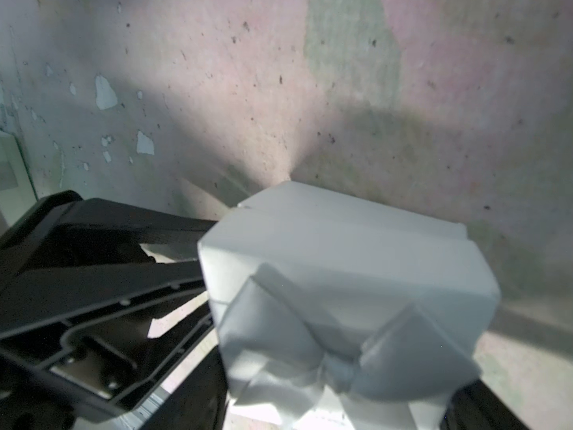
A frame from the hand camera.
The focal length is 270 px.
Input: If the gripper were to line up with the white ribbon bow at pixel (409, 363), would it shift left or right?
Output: right
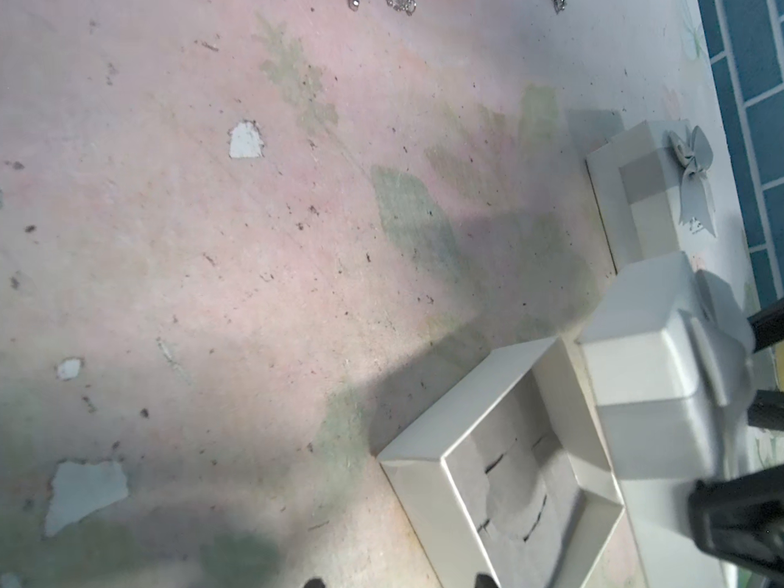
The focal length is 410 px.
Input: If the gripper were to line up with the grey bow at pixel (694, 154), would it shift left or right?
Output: right
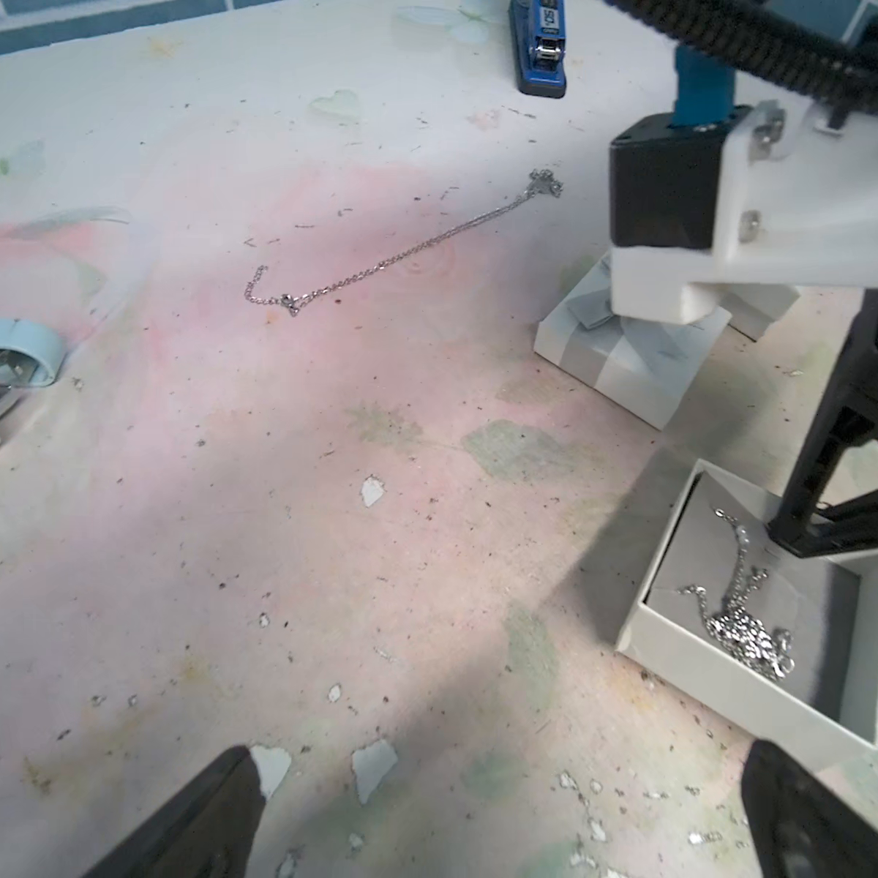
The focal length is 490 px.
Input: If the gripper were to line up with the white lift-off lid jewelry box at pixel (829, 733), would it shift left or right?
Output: right
